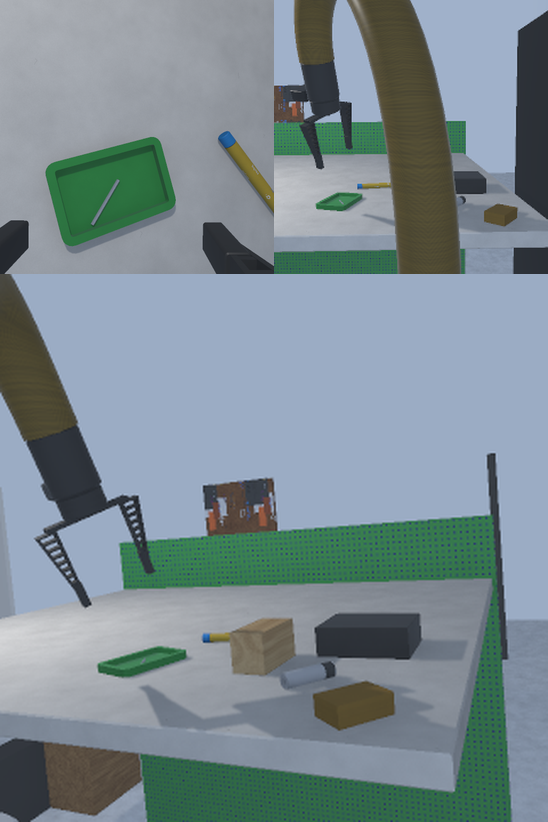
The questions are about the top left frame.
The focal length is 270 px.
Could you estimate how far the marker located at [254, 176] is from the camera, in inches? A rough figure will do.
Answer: Roughly 11 in.
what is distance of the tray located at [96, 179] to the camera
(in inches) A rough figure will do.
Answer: 9 in from the camera.
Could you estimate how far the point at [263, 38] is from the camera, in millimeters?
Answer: It's 333 mm away.
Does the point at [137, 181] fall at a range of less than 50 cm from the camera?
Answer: Yes.
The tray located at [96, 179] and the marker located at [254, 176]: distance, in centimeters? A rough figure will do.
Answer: That's roughly 17 cm.
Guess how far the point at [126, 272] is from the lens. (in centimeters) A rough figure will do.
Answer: Roughly 24 cm from the viewpoint.
